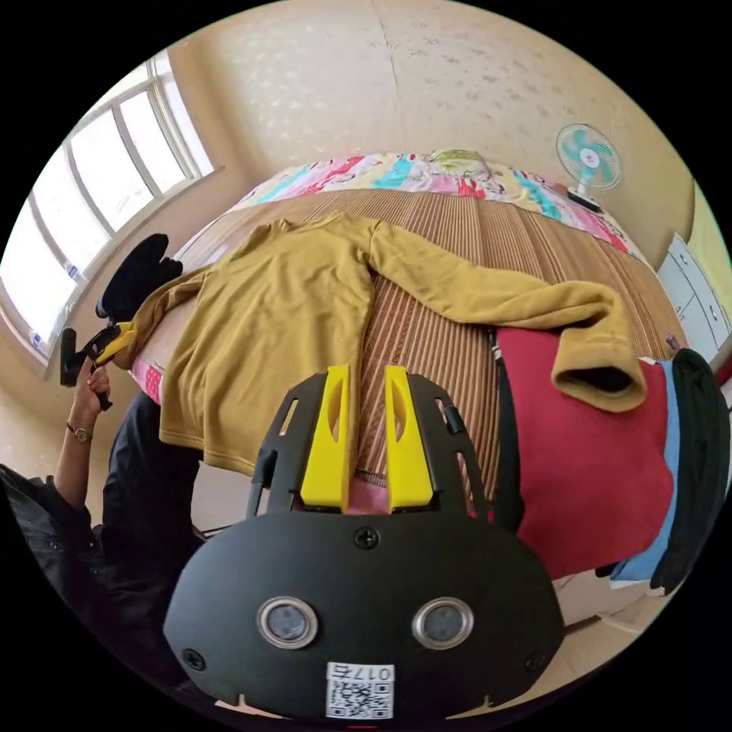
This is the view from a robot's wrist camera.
What's the distance from my viewpoint to the spot at (280, 233) (inches)?
Answer:
Around 18.3 inches.
The spot at (462, 212) vs the spot at (470, 393): is the first one farther from the camera? Answer yes or no.
Answer:
Yes.
The spot at (462, 212) and the spot at (284, 332): distance (inches)?
Answer:
Around 21.4 inches.
Depth estimate for the spot at (375, 247), please. [inches]
Answer:
Around 13.6 inches.
Is the spot at (229, 409) at less than 20 inches from the camera? Answer yes or no.
Answer:
Yes.
Please tell me the depth of the spot at (439, 253) as seen from the camera. [inches]
Answer:
Around 12.3 inches.
What's the depth of the spot at (284, 332) in this frame (inches)?
Answer:
Around 12.0 inches.
